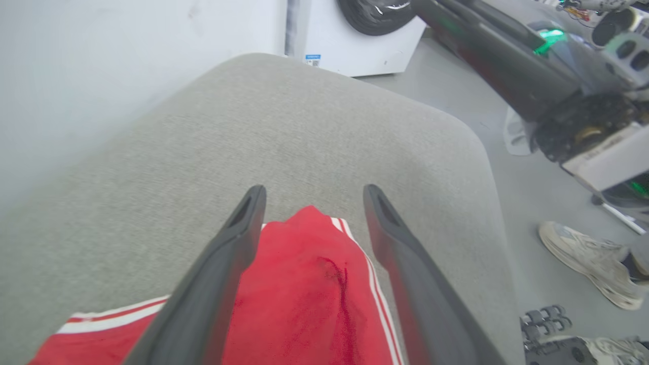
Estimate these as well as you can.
- For this image, determine the depth of the red cloth seen at (304, 294). Answer in a sentence.
- The camera's distance to the red cloth seen at (304, 294) comes out to 15.5 cm.
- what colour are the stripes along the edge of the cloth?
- White
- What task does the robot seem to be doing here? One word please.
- Folding
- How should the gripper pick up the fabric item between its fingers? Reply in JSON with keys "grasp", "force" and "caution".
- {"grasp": "pinch a raised fold between both fingertips", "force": "light but firm enough not to slip", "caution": "lift slowly and avoid pressing the fingertips hard into the surface below"}
- How far would I have to move to get from pixel (250, 28) to pixel (483, 205) in a straight line? Answer in a sentence.
- Measured in 3D, the distance from pixel (250, 28) to pixel (483, 205) is 82.7 cm.
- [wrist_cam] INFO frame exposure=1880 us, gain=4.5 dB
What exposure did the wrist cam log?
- The logged exposure was 1880 us.
